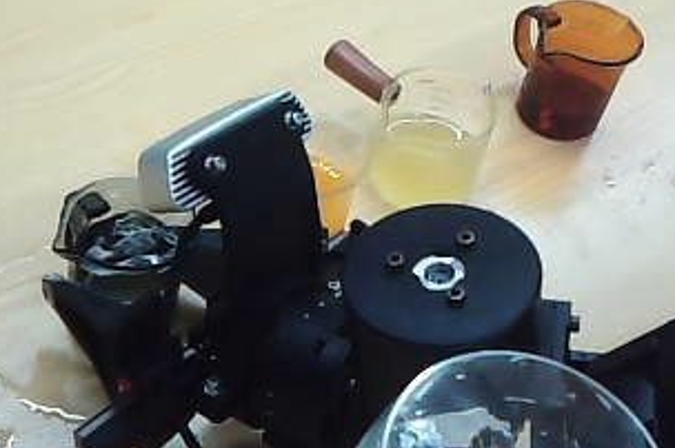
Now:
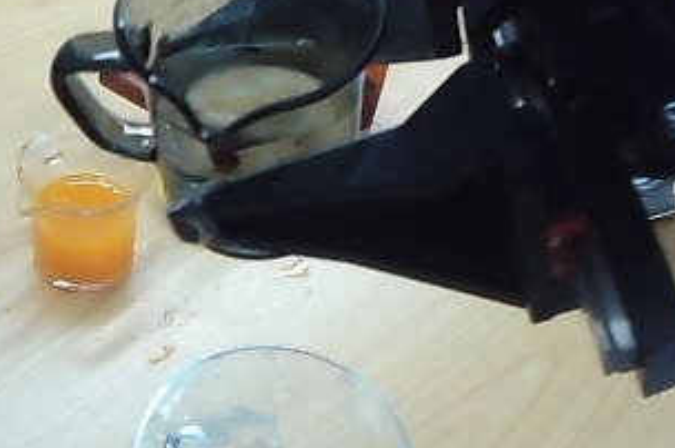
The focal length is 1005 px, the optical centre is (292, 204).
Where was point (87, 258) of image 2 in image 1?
hidden
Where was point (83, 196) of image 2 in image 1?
hidden
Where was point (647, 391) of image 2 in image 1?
moved
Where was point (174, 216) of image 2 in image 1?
moved
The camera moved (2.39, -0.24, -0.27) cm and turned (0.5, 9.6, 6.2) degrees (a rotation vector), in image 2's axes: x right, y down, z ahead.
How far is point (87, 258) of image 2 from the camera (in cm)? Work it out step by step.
Same point in image 1: hidden, so can't triangulate
Depth by eye ~ 48.8 cm
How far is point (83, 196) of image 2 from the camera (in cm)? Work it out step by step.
Same point in image 1: hidden, so can't triangulate
Depth by eye ~ 49.5 cm
